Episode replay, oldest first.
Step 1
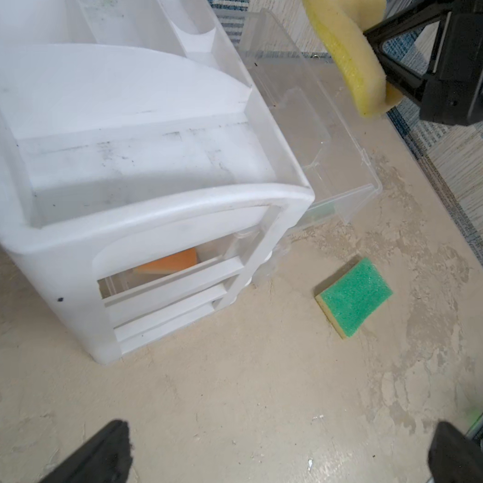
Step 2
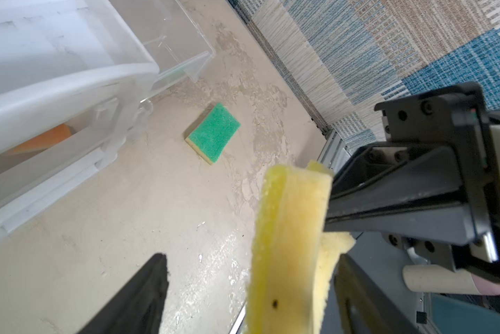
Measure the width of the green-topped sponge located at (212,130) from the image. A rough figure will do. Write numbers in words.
Three inches.

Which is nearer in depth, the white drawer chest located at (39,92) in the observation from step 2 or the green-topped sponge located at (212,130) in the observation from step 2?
The white drawer chest.

